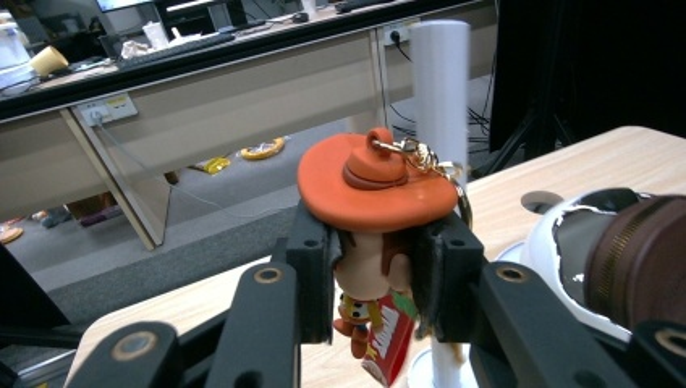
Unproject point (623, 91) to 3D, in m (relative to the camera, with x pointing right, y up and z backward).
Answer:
(0.887, 0.326, -1.100)

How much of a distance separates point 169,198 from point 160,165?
2.052 feet

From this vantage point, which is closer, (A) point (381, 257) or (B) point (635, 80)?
(A) point (381, 257)

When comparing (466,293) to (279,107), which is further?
(279,107)

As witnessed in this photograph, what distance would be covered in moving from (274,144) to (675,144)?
6.778ft

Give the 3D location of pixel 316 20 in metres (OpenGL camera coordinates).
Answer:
(-0.100, 0.649, -1.302)

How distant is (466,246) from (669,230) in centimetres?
20.2

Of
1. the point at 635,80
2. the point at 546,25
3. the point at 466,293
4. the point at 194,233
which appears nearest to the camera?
the point at 466,293

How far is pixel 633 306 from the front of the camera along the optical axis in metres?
0.19

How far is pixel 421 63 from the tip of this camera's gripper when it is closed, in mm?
61

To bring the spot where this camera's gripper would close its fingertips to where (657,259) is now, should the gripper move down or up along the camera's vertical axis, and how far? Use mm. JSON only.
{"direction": "down", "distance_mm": 29}

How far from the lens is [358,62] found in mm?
1541

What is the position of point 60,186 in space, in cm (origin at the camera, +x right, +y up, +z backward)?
(-109.2, 2.9, -134.6)

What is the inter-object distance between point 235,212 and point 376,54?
102.1cm

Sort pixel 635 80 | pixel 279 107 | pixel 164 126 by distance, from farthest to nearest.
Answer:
pixel 279 107 → pixel 164 126 → pixel 635 80

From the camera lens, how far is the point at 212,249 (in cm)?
155.9

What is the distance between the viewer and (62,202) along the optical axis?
1.38m

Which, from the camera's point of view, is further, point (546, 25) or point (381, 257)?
point (546, 25)

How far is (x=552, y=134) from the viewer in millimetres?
1349

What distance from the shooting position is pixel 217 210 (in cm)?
182.2

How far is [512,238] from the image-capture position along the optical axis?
1.280ft

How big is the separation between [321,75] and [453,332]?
60.54 inches

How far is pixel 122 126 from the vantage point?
1.32 metres

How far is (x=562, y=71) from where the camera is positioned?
1.20m

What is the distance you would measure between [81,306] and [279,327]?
5.708 feet

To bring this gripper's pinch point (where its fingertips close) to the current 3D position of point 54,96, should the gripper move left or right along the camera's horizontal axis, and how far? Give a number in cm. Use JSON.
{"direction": "left", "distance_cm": 91.1}

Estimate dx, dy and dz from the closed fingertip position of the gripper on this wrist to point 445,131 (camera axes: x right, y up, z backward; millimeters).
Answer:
(31, 32, -24)
